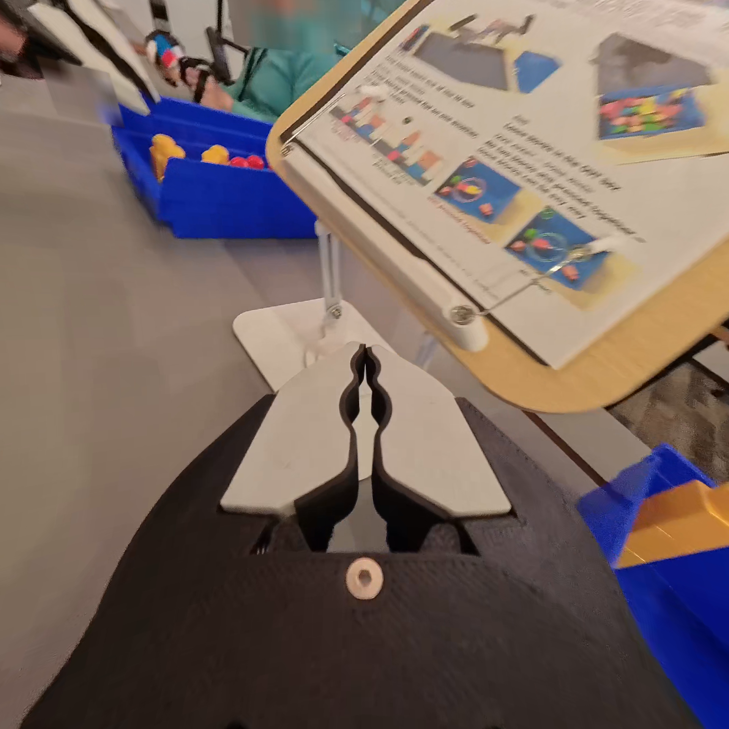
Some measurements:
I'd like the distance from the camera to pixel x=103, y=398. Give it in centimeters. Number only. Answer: 24.0
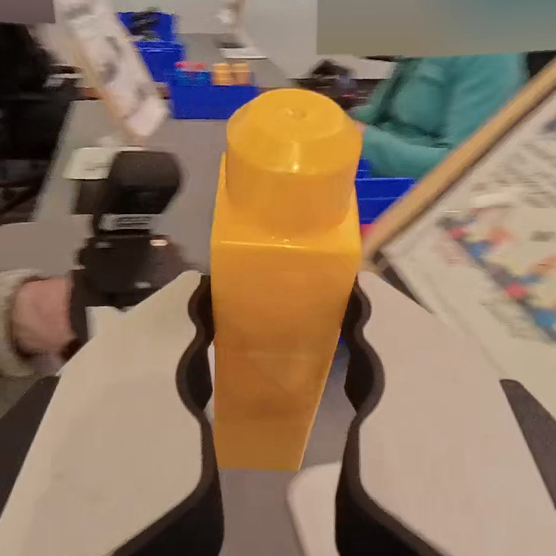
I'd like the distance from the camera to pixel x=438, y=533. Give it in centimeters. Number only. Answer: 6.6
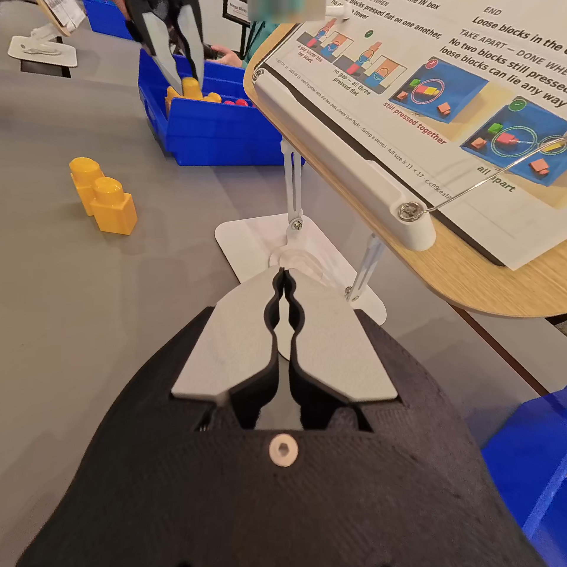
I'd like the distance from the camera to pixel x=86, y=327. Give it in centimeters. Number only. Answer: 21.4
